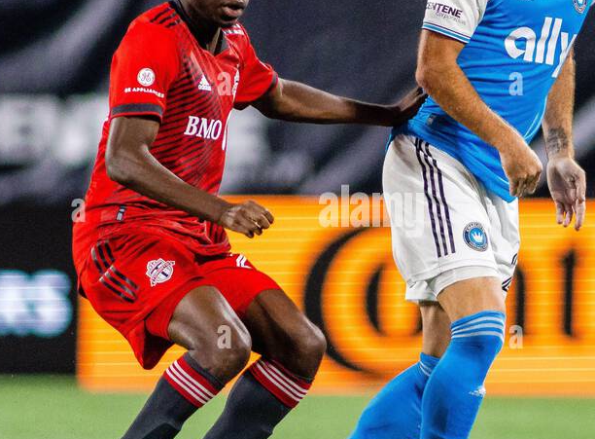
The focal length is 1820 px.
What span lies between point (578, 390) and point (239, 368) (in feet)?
20.6

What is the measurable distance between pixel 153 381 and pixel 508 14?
6.09 metres

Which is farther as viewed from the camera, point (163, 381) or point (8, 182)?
point (8, 182)

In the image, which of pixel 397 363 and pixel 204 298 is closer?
pixel 204 298

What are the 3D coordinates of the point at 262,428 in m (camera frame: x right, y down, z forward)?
(-0.11, 0.64, 5.63)

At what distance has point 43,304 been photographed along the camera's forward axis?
11597 mm

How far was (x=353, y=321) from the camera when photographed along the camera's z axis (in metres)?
11.3

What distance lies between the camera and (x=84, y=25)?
486 inches

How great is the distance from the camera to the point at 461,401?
18.5 ft

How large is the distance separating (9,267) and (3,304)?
236 mm

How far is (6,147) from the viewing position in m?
12.3

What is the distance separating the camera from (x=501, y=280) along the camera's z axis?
578cm

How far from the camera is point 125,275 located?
219 inches

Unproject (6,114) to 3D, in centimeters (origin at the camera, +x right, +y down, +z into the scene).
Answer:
(-194, -70, 1230)

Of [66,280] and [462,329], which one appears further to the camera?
[66,280]

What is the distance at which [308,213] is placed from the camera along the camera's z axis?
11.5 meters

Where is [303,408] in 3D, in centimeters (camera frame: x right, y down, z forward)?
(4, 111, 1073)

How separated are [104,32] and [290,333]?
7.03m

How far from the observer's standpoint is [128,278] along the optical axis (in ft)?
18.3

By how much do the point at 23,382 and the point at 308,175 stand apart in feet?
7.62

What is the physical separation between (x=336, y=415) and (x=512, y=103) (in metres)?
4.72
